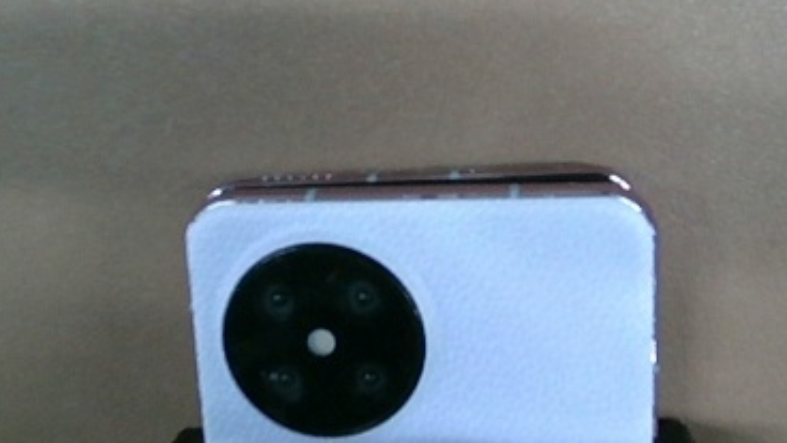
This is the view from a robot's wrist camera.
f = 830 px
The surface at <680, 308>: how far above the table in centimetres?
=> 0 centimeters
